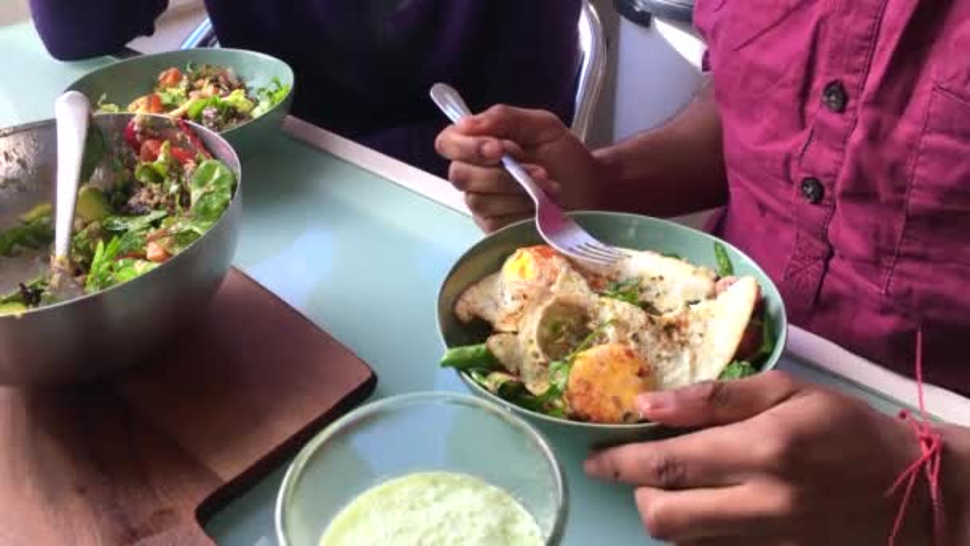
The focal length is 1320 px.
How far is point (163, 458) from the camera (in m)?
0.706
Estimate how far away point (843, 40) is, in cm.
82.0
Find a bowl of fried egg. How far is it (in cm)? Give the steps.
Location: (607, 321)
Endpoints: (441, 334), (782, 312)
Span in pixels = √((782 - 441)² + (334 - 312)²) = 342 px
Real span ≈ 18.8 cm
Depth = focal length · real span / span in pixels = 1320 · 18.8 / 342 = 72.6 cm
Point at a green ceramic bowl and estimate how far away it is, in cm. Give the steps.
Location: (610, 235)
Endpoints: (437, 315), (772, 283)
Span in pixels = √((772 - 437)² + (315 - 283)²) = 337 px
Real span ≈ 20.4 cm
Depth = focal length · real span / span in pixels = 1320 · 20.4 / 337 = 79.9 cm
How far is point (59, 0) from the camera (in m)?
1.169
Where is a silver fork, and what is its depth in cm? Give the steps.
Location: (544, 205)
Endpoints: (433, 87), (602, 264)
Span in pixels = √((602 - 433)² + (264 - 87)²) = 245 px
Real span ≈ 14.7 cm
Depth = focal length · real span / span in pixels = 1320 · 14.7 / 245 = 79.2 cm
